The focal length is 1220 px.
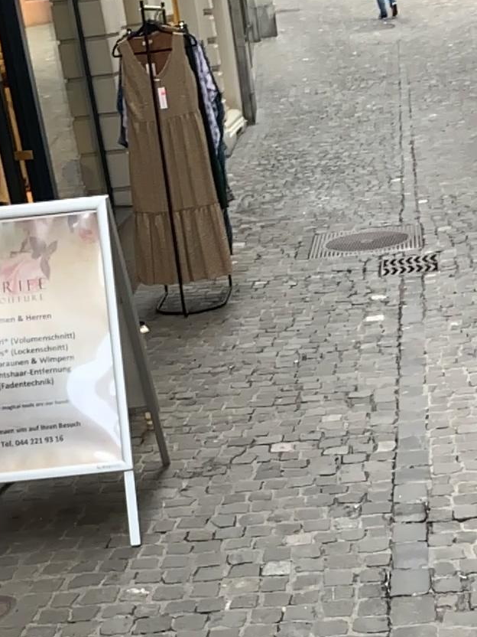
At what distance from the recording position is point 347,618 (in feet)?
10.8

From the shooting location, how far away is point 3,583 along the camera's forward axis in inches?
151

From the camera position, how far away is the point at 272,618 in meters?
3.36

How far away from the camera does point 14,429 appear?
4117 millimetres

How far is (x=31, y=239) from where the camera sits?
4.18m

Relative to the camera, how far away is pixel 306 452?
4.64 metres

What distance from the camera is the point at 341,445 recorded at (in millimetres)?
4643
